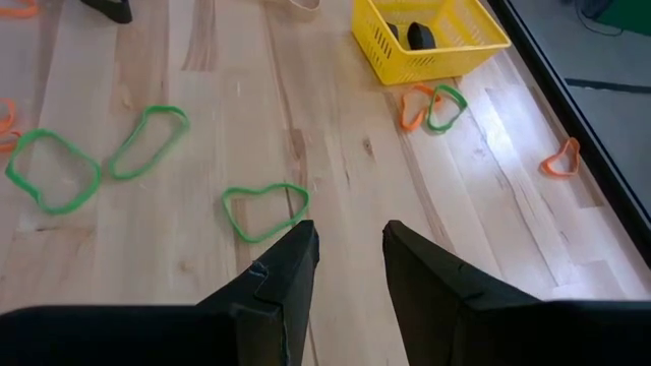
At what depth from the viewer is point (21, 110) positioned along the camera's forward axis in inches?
9.48

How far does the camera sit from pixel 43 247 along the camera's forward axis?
0.205m

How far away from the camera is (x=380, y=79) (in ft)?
1.160

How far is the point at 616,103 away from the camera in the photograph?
7.181 feet

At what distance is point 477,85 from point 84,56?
16.10 inches

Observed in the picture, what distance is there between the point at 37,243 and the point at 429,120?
33.9 centimetres

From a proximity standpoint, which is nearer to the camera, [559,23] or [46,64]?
[46,64]

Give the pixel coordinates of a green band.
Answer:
[267, 212]

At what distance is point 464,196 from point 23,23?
16.31 inches

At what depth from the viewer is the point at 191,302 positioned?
213mm

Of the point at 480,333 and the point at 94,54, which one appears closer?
the point at 480,333

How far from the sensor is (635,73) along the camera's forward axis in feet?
7.974

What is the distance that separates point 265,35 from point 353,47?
0.098 meters

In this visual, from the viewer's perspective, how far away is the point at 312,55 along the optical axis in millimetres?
349

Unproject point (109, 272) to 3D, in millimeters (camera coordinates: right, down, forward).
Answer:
(-137, 59, 208)

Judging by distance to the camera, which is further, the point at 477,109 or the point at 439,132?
the point at 477,109

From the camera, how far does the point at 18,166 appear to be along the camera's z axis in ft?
0.731

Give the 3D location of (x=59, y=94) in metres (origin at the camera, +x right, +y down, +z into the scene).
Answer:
(-0.206, -0.067, 0.254)
